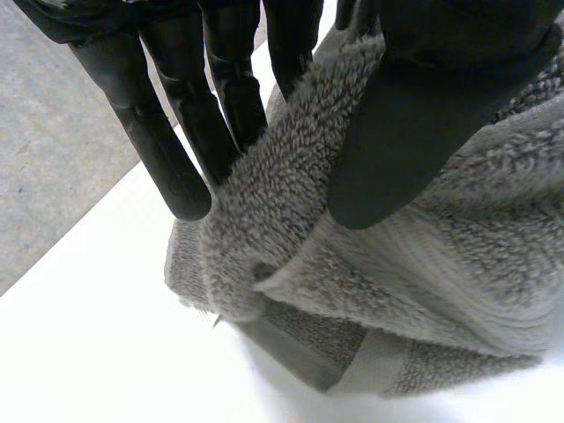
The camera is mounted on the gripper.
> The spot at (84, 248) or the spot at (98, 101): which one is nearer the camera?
the spot at (84, 248)
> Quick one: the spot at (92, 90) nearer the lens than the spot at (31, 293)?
no
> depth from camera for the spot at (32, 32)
543 millimetres
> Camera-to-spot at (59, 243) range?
595 millimetres
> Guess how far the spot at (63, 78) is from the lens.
578 millimetres
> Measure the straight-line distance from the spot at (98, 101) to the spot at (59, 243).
261 millimetres
